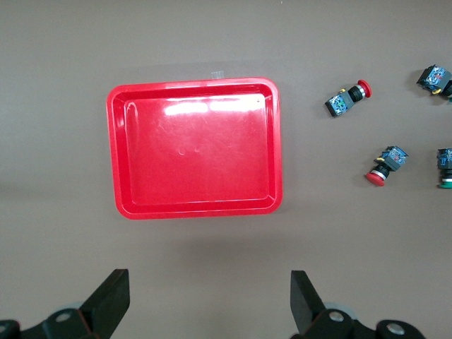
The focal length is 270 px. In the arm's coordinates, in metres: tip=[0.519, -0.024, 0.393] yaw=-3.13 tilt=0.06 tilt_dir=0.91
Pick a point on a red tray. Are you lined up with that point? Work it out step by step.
Red tray: at (194, 140)
Spot straight below the gripper: (230, 177)
Gap right in the image ≈ -0.070 m
Gap up in the image ≈ 0.075 m
Image right, in the arm's axes = (cos(yaw), sin(yaw)) = (cos(-3.13), sin(-3.13)) = (-1.000, -0.012)
Image up, in the arm's axes = (-sin(yaw), cos(yaw)) = (0.012, -1.000)
Move = gap right · image right + gap up · image up = -0.070 · (-1.000, -0.012) + 0.075 · (0.012, -1.000) = (0.071, -0.074) m
Target = tip + move = (0.519, -0.024) + (0.071, -0.074) = (0.590, -0.098) m
Distance to move = √(0.071² + (-0.074)²) = 0.103 m
Lined up (within 0.02 m)? 0.103 ≥ 0.02, so no
